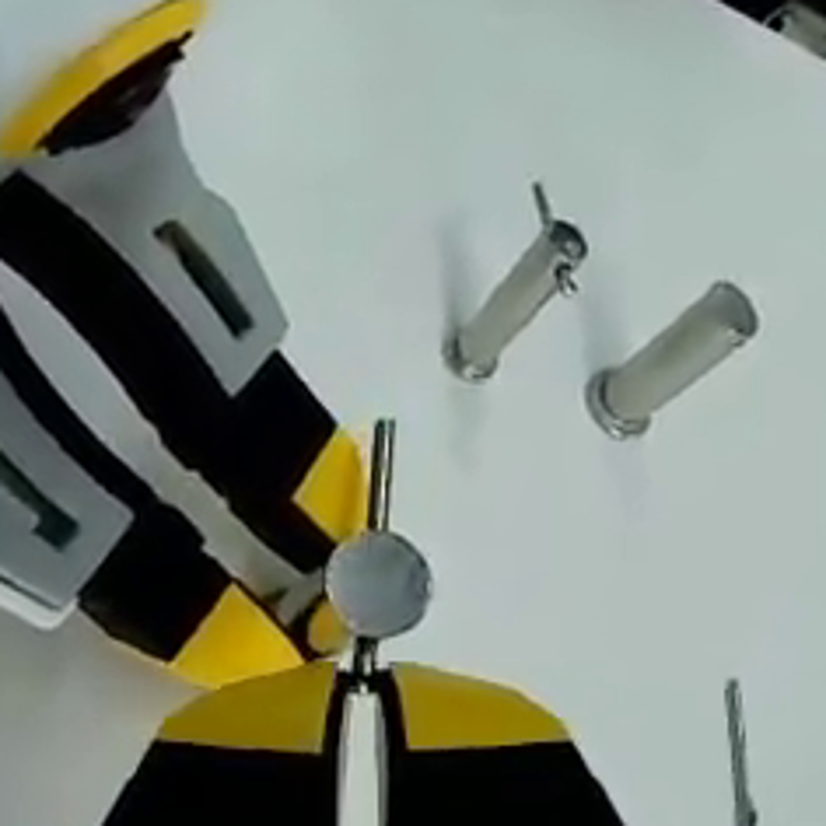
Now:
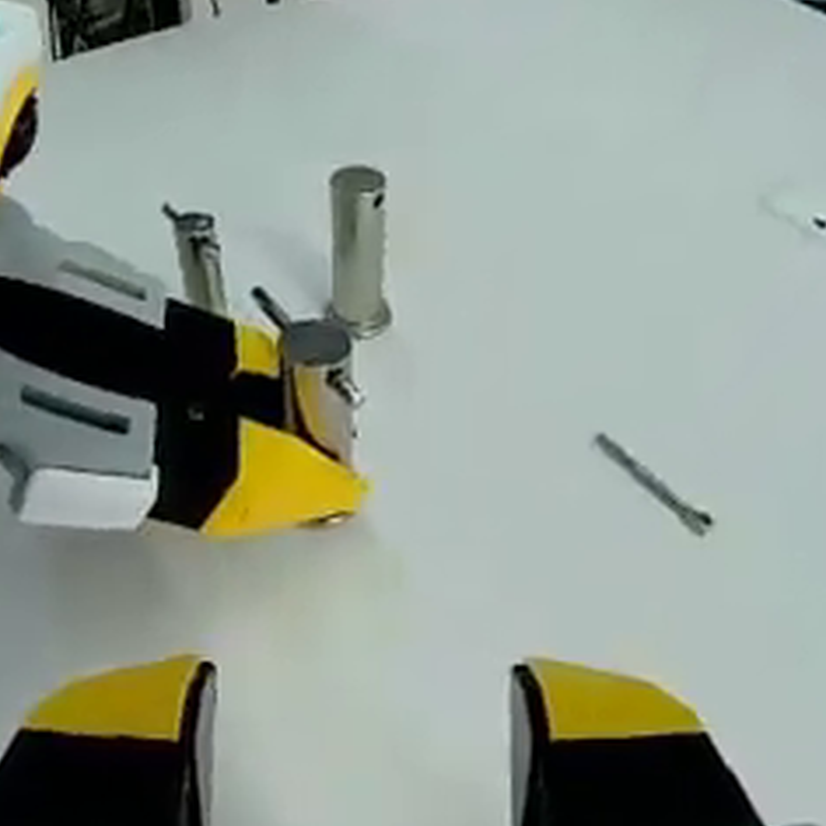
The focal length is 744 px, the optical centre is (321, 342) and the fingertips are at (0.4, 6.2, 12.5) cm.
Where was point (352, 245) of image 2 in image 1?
[674, 358]
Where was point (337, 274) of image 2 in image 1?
[638, 365]
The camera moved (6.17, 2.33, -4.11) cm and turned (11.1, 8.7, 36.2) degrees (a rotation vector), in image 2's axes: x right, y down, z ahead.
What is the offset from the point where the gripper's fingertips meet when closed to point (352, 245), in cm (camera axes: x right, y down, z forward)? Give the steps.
In image 1: (674, 358)
Lens distortion: too large to triangulate
Estimated depth ≈ 26.1 cm
Right of the camera = (x − centre x) × depth / focal length = (352 − 321) × 26.1 / 744 = 1.1 cm
Down from the camera = (y − centre y) × depth / focal length = (245 − 342) × 26.1 / 744 = -3.4 cm
Offset = (right, down, depth) − fingertips = (1.1, -3.4, 26.1) − (0.4, 6.2, 12.5) = (0.7, -9.6, 13.6) cm
Between the fingers? no
